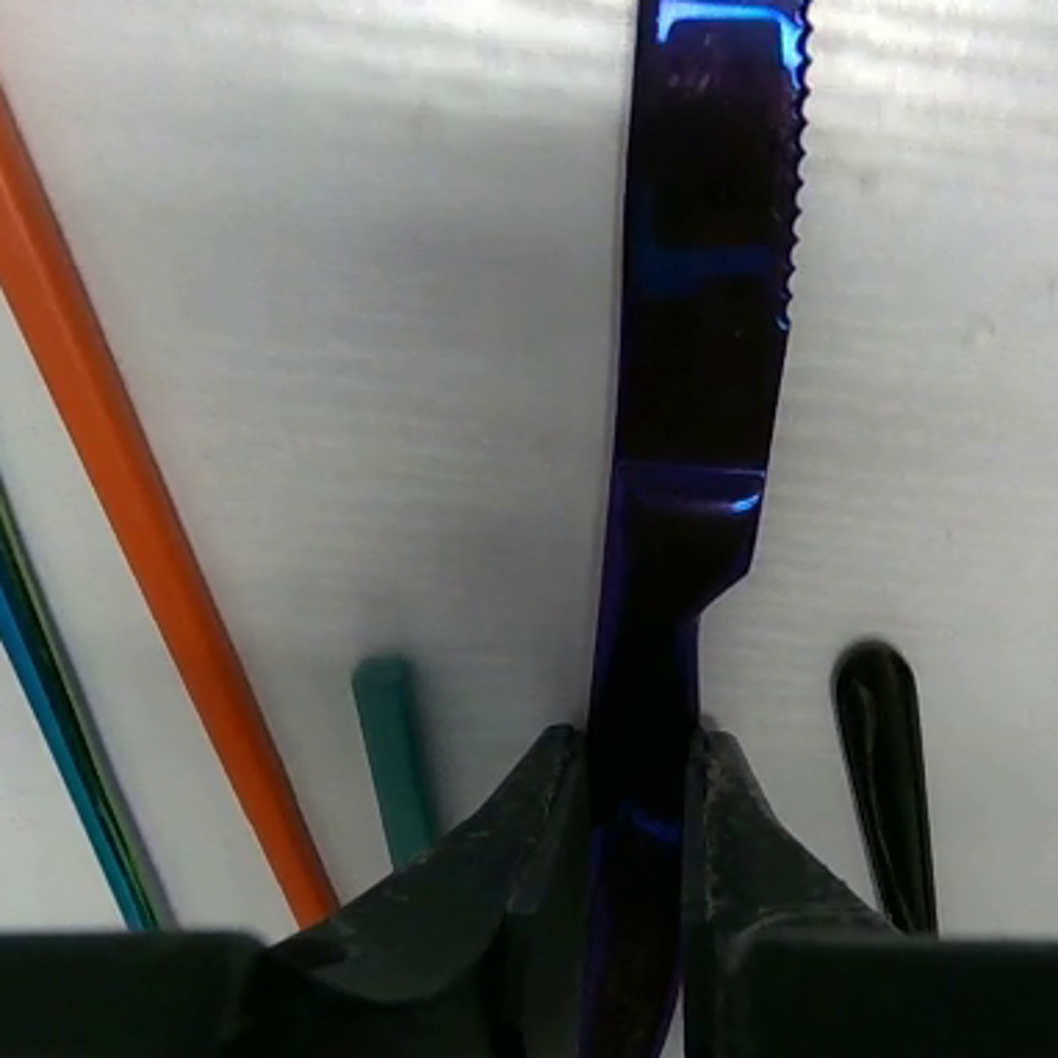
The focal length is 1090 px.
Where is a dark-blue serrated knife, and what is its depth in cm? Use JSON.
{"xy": [713, 178], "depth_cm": 11.8}
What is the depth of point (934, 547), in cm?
14.3
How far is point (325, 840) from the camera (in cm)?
15.3
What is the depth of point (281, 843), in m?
0.150
